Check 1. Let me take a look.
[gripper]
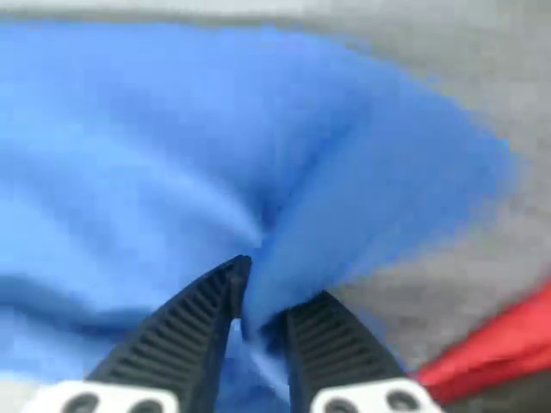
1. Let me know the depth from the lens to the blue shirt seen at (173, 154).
around 12.0 centimeters
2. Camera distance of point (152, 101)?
around 11.3 centimeters
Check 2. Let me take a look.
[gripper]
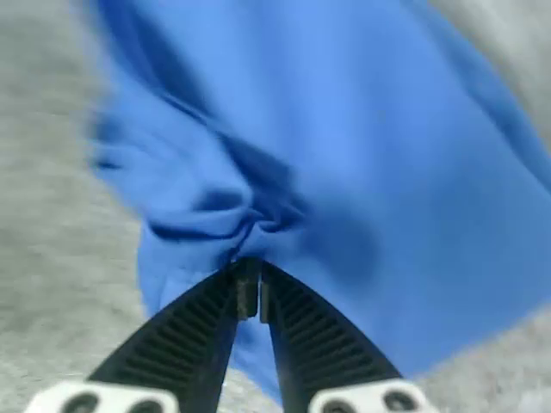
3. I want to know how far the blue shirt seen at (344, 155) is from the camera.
around 13.2 centimeters
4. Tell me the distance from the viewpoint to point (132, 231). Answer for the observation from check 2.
around 16.0 centimeters
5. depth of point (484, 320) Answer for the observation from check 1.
around 14.8 centimeters
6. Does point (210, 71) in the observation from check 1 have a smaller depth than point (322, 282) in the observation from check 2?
yep
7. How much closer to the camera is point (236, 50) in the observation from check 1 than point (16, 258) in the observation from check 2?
7.0 centimeters
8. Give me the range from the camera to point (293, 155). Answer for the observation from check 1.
around 11.7 centimeters
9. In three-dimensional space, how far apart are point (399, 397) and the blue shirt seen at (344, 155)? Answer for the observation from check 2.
around 7.8 centimeters
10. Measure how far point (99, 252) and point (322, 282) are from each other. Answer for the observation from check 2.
around 9.7 centimeters
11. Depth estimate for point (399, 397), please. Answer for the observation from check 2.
around 7.5 centimeters
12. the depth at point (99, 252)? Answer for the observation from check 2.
around 16.9 centimeters
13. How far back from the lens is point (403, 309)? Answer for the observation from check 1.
around 14.9 centimeters
